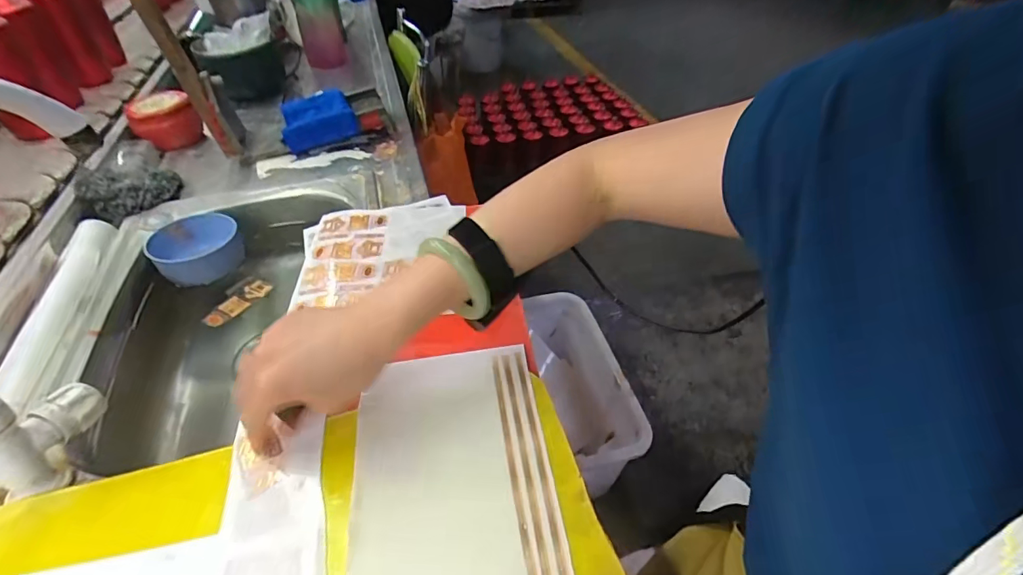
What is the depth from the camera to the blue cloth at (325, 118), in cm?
82.6
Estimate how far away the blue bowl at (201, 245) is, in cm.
64.9
